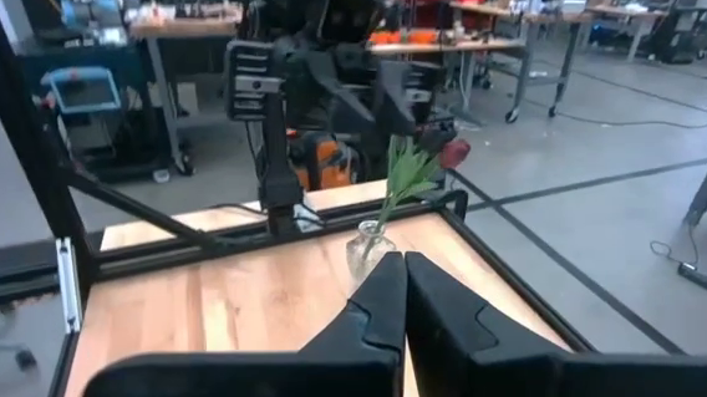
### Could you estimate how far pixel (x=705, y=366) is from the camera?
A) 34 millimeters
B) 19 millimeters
A

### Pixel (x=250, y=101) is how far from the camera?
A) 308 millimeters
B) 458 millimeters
A

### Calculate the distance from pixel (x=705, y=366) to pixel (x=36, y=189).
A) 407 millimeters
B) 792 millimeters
B

